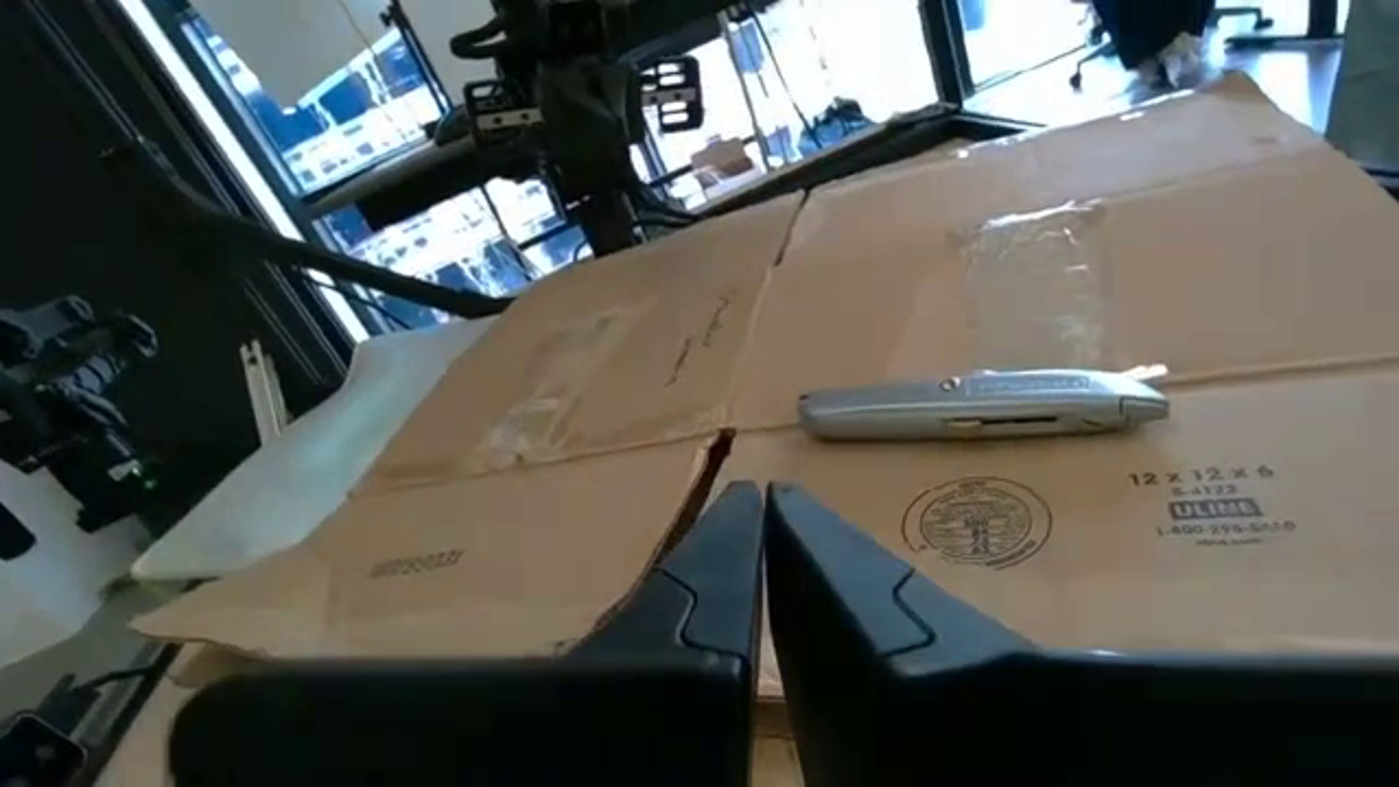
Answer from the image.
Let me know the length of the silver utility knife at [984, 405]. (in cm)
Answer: 14.2
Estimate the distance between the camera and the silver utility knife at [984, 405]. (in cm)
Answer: 28.2
